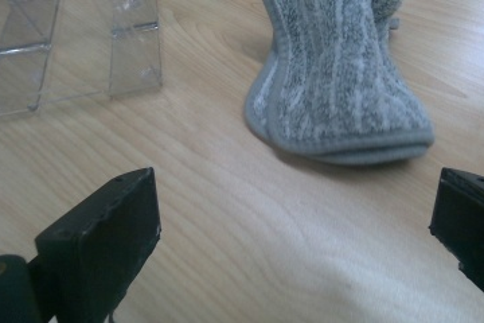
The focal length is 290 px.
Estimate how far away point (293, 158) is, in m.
0.20
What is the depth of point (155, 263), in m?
0.17
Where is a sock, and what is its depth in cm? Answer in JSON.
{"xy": [340, 86], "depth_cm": 17.0}
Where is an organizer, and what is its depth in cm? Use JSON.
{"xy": [70, 54], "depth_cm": 25.4}
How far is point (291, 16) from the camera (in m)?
0.20
